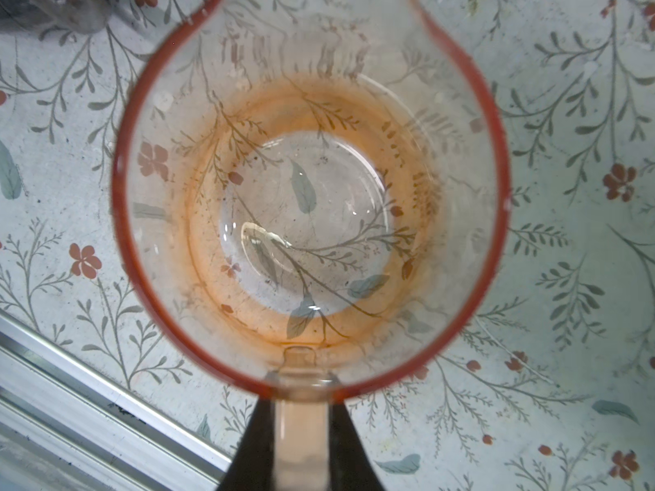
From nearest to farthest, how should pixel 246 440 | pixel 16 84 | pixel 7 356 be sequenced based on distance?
pixel 246 440 < pixel 16 84 < pixel 7 356

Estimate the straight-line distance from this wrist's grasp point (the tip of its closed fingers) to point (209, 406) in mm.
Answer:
99

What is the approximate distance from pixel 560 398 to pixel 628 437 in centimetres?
5.0

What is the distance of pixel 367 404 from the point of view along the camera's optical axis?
0.557ft

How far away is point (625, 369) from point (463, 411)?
96 millimetres

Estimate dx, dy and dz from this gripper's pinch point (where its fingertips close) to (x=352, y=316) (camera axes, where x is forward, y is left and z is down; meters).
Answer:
(0.052, -0.022, -0.014)

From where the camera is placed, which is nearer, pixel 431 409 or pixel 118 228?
pixel 118 228

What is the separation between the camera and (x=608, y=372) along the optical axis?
0.18 metres

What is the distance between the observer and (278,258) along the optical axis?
0.468ft

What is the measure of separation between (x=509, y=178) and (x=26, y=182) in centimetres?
25.3

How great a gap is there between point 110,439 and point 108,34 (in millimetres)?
214

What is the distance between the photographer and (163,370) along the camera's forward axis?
155 millimetres

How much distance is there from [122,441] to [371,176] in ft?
0.69

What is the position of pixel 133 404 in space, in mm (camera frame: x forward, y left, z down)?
(157, 117, 89)

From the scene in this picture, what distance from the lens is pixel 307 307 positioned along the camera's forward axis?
14.6 centimetres

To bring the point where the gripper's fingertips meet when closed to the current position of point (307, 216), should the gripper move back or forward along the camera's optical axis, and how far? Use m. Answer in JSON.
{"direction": "forward", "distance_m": 0.047}

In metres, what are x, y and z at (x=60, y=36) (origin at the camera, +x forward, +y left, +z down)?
(0.122, 0.132, -0.097)

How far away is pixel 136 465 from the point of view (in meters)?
0.16

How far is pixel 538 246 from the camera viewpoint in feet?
0.53

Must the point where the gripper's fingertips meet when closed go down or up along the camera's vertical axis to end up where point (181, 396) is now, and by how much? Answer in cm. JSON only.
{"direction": "down", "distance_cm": 3.6}

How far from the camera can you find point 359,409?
0.17 metres

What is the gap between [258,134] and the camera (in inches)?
5.22

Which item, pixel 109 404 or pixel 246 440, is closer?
pixel 246 440

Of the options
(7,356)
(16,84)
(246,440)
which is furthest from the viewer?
(7,356)

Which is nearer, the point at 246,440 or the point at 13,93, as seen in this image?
the point at 246,440

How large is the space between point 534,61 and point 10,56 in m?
0.26

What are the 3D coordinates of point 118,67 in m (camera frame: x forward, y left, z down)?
(0.127, 0.105, -0.084)
